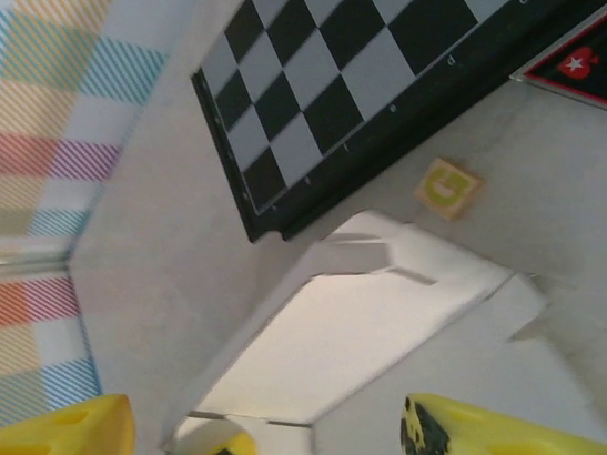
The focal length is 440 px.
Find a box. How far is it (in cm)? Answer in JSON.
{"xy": [353, 330], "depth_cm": 26.4}
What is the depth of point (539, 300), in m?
0.244
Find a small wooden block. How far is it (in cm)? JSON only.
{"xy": [449, 188], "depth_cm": 26.4}
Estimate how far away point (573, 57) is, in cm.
21.9
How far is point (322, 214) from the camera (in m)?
0.358
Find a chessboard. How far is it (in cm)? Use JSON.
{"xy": [353, 72], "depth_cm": 28.0}
